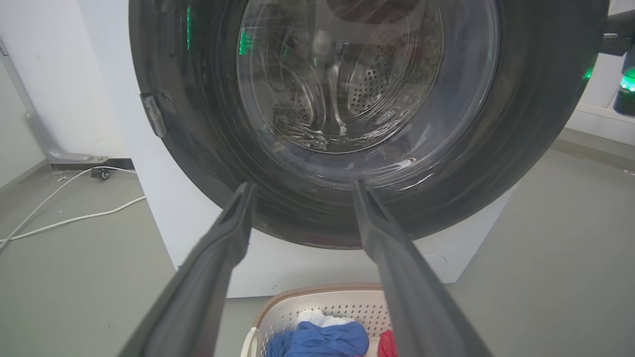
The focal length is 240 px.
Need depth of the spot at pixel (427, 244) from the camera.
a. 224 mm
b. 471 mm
b
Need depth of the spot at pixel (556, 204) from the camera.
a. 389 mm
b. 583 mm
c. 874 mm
c
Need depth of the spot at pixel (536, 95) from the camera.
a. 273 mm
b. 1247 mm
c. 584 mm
a
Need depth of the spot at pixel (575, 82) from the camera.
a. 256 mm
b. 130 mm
a
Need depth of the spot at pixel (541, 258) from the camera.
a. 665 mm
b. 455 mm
a
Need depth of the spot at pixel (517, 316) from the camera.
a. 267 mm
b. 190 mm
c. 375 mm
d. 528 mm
d
